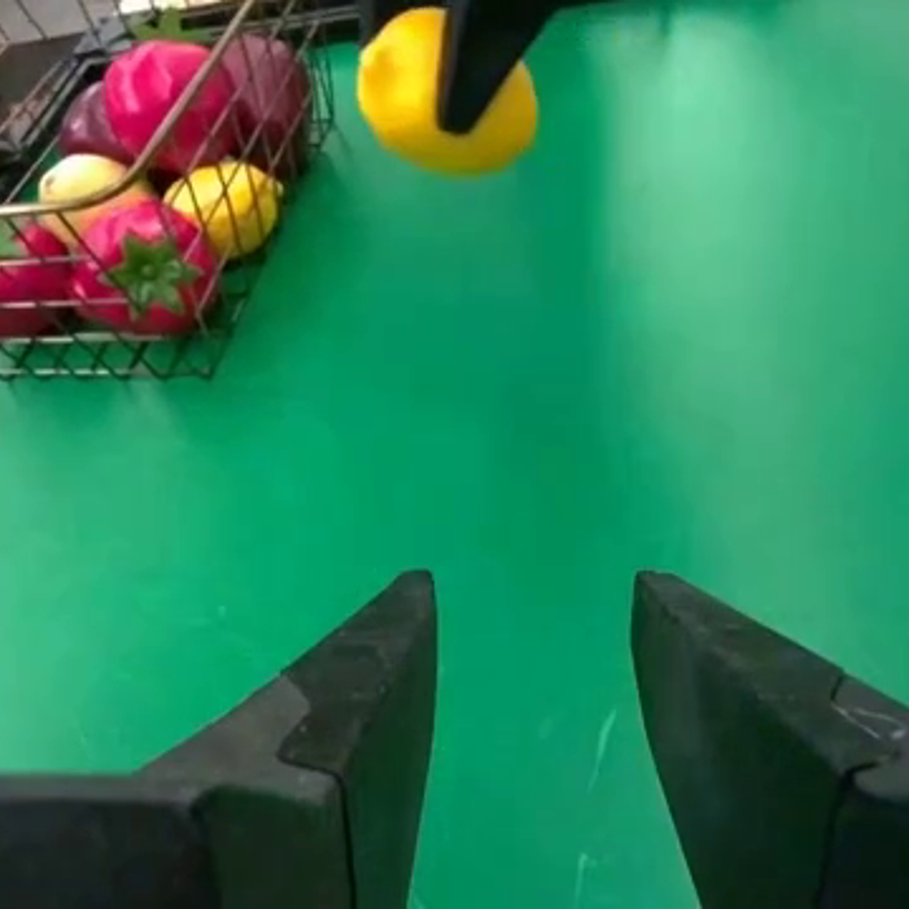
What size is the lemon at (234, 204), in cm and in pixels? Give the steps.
Physical size ≈ 5.0 cm
Edge pixels: (199, 169), (267, 237)
Size in the image = √((267 - 199)² + (237 - 169)²) = 96 px
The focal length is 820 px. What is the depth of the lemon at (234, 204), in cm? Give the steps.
Depth = focal length · physical size / size in the image = 820 · 5.0 / 96 = 42.7 cm
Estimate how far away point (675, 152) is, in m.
0.450
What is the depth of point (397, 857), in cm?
8.0
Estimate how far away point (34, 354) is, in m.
0.462
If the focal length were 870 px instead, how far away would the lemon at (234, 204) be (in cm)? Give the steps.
Depth = focal length · physical size / size in the image = 870 · 5.0 / 96 = 45.3 cm
